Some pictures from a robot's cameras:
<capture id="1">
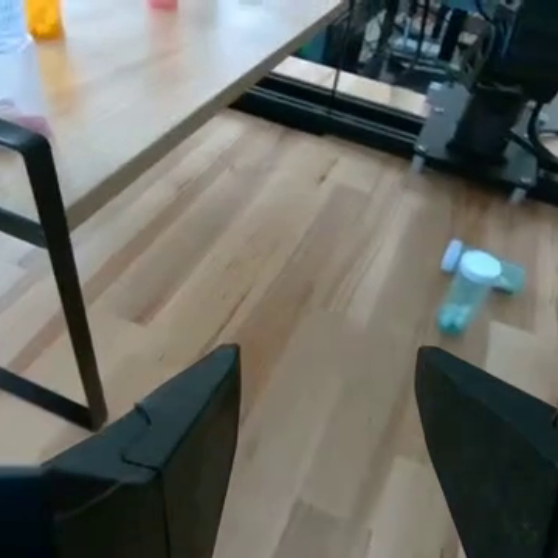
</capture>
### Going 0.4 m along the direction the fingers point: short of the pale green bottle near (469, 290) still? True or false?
False

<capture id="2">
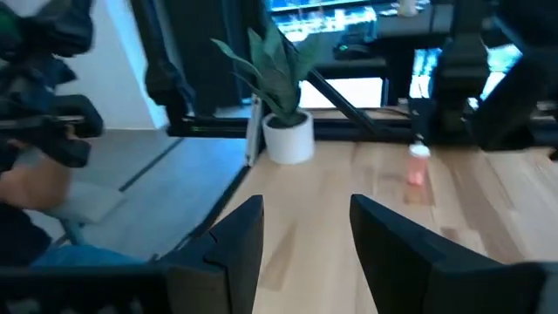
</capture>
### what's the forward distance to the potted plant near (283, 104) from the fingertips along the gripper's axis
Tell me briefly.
Roughly 0.406 m ahead of the tips.

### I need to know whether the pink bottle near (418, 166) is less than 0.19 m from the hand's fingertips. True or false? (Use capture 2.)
False

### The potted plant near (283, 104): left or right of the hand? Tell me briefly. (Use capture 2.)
Left.

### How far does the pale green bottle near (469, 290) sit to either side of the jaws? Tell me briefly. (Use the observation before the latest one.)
Just about 0.110 m to the right.

